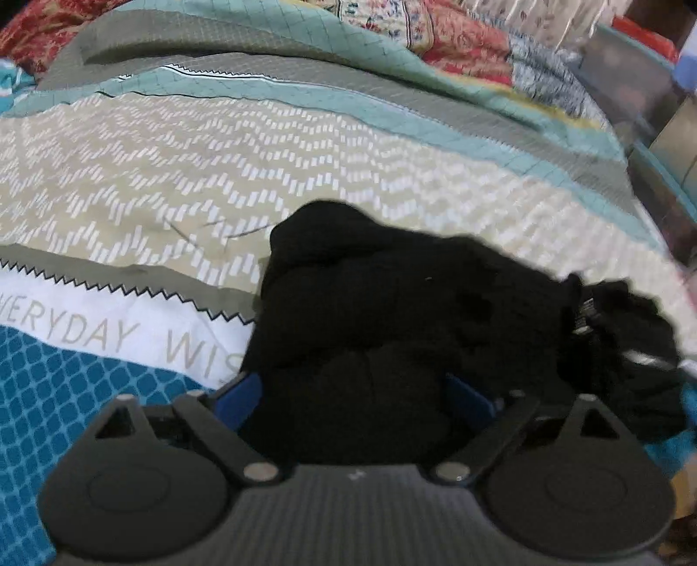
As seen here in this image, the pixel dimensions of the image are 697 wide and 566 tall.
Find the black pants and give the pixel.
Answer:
[392, 313]

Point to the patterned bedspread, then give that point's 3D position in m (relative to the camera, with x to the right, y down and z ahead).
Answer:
(218, 182), at (-0.102, -0.086, 0.211)

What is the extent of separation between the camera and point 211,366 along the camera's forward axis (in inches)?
5.75

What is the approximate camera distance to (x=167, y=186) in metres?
0.19

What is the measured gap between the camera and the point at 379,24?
424 mm

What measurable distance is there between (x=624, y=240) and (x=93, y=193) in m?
0.72

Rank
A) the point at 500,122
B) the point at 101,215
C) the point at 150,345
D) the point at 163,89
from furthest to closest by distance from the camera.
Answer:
the point at 500,122
the point at 163,89
the point at 101,215
the point at 150,345

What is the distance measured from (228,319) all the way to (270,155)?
16.3 cm

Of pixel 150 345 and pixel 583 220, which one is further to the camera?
pixel 583 220

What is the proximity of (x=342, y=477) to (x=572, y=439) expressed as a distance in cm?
5.8

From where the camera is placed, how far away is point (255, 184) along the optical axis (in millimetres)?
224

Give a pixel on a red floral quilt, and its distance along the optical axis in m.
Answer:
(458, 39), 0.462 m

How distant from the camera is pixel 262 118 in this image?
0.956ft

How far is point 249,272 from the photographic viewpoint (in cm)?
18.4

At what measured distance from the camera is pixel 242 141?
25.3cm

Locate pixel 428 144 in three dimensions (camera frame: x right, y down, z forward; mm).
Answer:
(92, -197, 371)

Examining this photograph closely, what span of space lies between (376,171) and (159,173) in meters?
0.19

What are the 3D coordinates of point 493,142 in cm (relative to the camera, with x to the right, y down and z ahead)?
(21.7, -24.9, 43.6)

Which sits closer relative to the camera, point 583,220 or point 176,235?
point 176,235

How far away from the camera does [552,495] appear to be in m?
0.05
